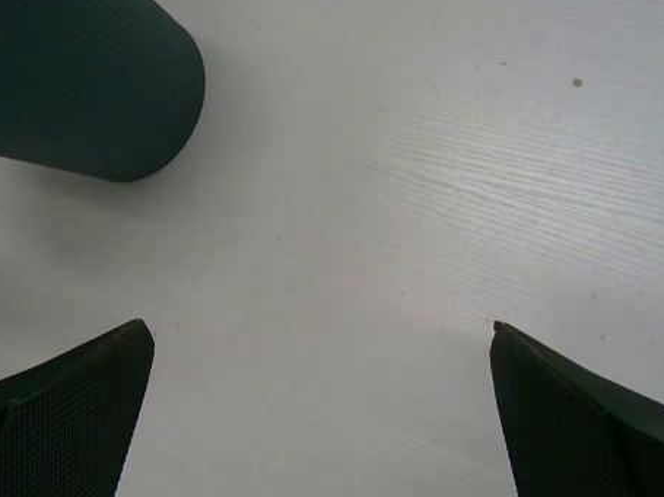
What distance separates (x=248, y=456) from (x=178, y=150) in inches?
10.95

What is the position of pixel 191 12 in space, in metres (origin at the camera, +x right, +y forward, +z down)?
(-0.131, 0.546, -0.222)

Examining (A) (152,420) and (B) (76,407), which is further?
(A) (152,420)

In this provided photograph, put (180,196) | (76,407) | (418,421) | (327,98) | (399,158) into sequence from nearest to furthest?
(76,407) < (418,421) < (399,158) < (327,98) < (180,196)

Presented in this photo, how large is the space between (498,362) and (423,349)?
0.28 m

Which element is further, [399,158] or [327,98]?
[327,98]

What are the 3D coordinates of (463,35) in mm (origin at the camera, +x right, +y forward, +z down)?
(101, 443, -164)

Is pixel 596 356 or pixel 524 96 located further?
pixel 524 96

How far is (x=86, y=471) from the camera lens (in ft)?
0.37

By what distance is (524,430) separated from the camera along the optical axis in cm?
12.0

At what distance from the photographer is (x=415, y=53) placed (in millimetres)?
456

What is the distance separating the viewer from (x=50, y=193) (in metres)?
0.58

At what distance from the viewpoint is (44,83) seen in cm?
37.3

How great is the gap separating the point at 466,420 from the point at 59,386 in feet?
1.14

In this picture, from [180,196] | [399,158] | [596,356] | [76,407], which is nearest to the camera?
[76,407]

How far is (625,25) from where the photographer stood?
1.311ft

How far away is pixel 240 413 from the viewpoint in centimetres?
47.2

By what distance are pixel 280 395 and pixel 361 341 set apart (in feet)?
0.27

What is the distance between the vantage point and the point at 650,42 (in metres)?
0.39

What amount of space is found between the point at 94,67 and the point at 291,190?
0.17m

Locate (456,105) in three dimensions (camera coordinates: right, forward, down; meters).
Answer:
(0.095, 0.438, -0.109)

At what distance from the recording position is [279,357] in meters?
0.47

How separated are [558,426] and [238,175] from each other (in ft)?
1.41
